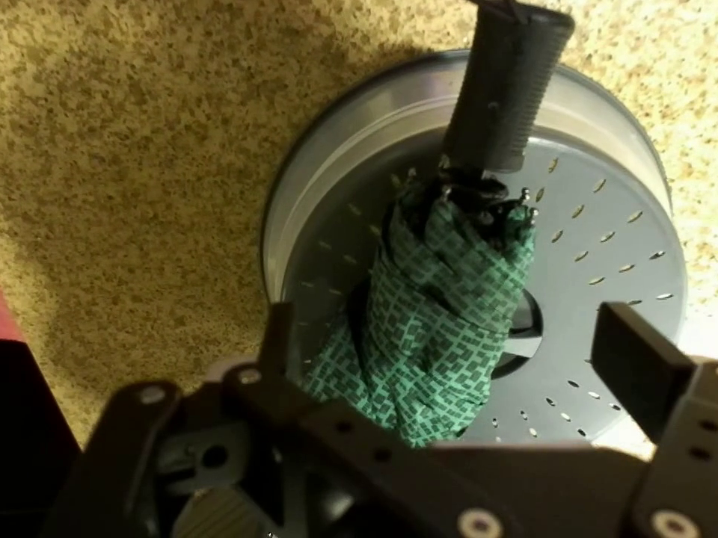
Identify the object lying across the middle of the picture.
It is a folded umbrella with a patterned green canopy.

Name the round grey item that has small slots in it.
It looks like a round plastic lid or strainer with slotted holes.

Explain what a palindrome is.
A palindrome is a word or phrase that reads the same forwards and backwards.

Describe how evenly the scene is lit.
Unevenly, brighter on the right

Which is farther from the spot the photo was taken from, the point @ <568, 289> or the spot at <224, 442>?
The point @ <568, 289>

